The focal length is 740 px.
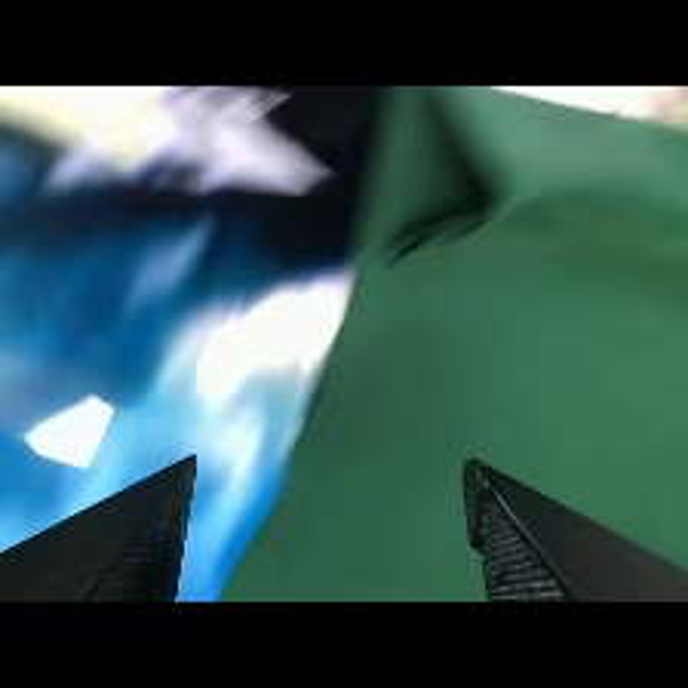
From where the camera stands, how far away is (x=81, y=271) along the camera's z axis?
291 millimetres

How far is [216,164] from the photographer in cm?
30.3

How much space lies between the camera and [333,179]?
0.320 metres

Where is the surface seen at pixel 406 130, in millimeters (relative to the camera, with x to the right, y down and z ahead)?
(37, -100, 326)

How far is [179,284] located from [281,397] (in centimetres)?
6.5

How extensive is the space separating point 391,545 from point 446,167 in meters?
0.175

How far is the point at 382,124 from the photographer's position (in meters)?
0.322

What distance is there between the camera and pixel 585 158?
13.91 inches

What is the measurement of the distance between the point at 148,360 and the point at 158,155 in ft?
0.273

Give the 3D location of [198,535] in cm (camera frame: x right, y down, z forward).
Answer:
(-5.3, 7.6, 31.3)

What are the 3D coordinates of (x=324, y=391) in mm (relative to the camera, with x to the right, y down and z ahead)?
(1, 16, 328)

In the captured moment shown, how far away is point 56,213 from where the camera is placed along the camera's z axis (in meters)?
0.287

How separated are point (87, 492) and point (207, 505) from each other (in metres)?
0.049

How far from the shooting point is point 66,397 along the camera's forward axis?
0.291 metres

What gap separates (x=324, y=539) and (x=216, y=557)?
0.049 m

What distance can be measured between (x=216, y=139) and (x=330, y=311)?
0.285ft

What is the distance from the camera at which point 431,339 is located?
344 mm

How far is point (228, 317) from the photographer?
0.311 metres
